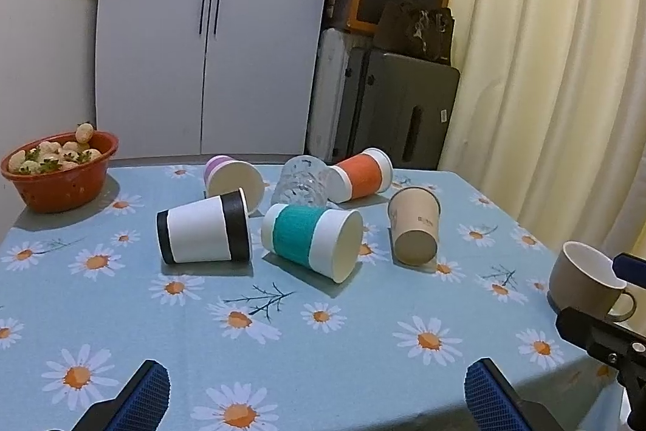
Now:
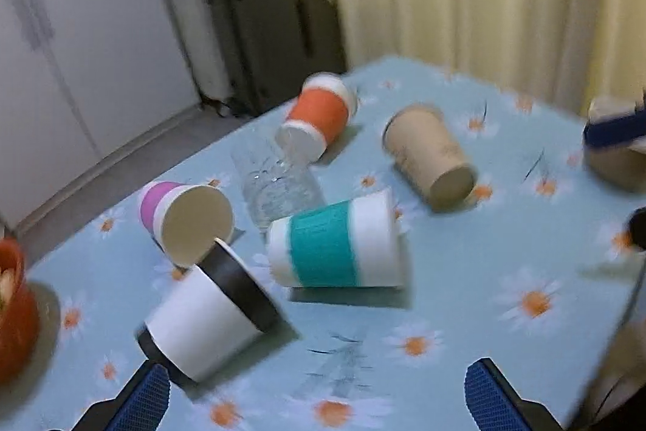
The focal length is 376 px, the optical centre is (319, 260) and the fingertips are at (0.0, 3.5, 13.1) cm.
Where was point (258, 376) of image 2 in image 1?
[212, 280]
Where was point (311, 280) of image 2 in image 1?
[280, 246]
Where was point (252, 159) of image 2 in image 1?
[292, 169]
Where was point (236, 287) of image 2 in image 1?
[233, 219]
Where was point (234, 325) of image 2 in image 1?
[218, 239]
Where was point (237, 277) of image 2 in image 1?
[237, 213]
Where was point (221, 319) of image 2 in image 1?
[213, 229]
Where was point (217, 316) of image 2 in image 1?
[212, 226]
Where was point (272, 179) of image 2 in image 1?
[297, 184]
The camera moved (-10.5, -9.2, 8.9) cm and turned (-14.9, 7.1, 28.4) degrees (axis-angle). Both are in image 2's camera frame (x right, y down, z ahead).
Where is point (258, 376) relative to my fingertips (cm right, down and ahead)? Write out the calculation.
Match in image 1: (212, 280)
Lens distortion: small
Without the rotation = (212, 280) rotated by (14.9, -7.1, -28.4) degrees = (160, 247)
Shift in y = 247 − 376 = -129 px
Pixels from centre = 247 − 260 = -13 px
Depth = (focal length × move down − pixels from centre × move ahead) / shift = (376 × (-9.2) − (-13) × 8.9) / (-129) = (-3459.2 − (-115.7)) / (-129) = -3343.5 / (-129) = 25.9 cm
Right of the camera ≈ -4.4 cm
Down from the camera ≈ 8.3 cm
Offset = (right, down, depth) − fingertips = (-4.4, 8.3, 25.9) − (0.0, 3.5, 13.1) = (-4.4, 4.8, 12.8) cm
If I closed now, would that point be between the fingertips? no
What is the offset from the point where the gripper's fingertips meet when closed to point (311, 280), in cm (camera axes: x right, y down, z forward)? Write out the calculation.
Match in image 1: (280, 246)
Lens distortion: small
Without the rotation = (280, 246) rotated by (14.9, -7.1, -28.4) degrees = (205, 181)
Shift in x = 205 − 311 = -106 px
Pixels from centre = 205 − 319 = -114 px
Depth = (focal length × move right − pixels from centre × move ahead) / shift = (376 × (-10.5) − (-114) × 8.9) / (-106) = (-3948 − (-1014.6)) / (-106) = -2933.4 / (-106) = 27.7 cm
Right of the camera = (x − centre x) × depth / focal length = (311 − 319) × 27.7 / 376 = -0.6 cm
Down from the camera = (y − centre y) × depth / focal length = (280 − 260) × 27.7 / 376 = 1.5 cm
Offset = (right, down, depth) − fingertips = (-0.6, 1.5, 27.7) − (0.0, 3.5, 13.1) = (-0.6, -2.0, 14.6) cm
If I closed now, would that point be between the fingertips? no
